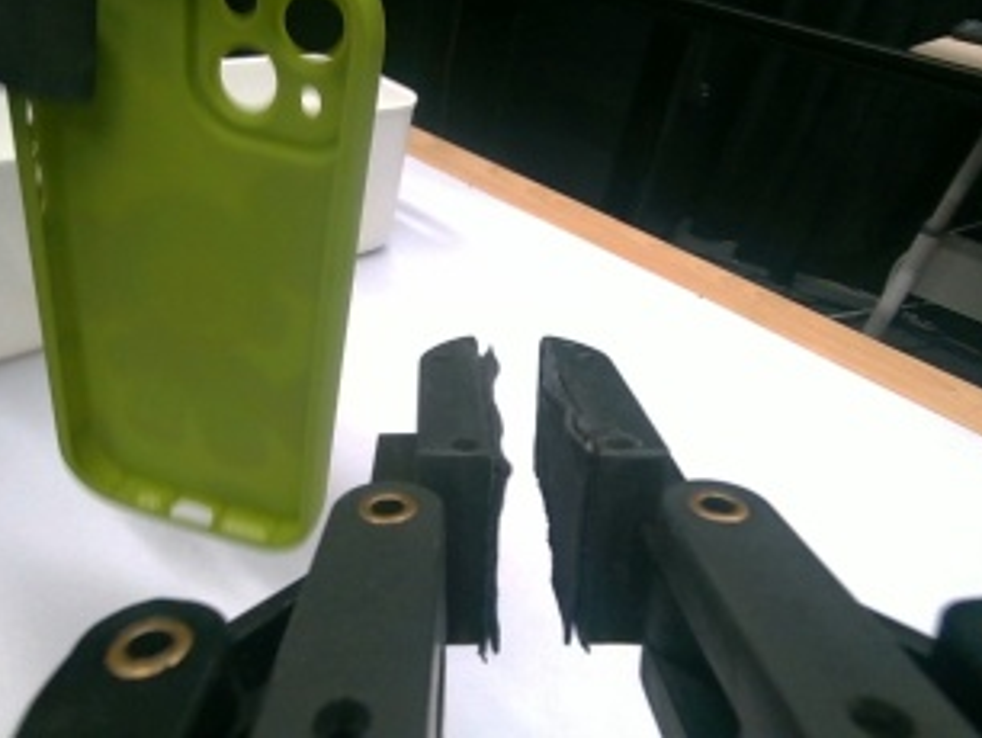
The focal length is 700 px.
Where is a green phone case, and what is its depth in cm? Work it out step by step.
Position in the image: (197, 190)
Edge pixels: (27, 219), (352, 262)
Apparent size = sqrt((352 - 27)^2 + (262 - 219)^2) = 328 px
Real size ≈ 7.4 cm
Distance from the camera = focal length * real size / apparent size = 700 * 7.4 / 328 = 15.8 cm
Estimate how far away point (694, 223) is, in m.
2.064
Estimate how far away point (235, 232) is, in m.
0.153
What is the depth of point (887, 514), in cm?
30.8
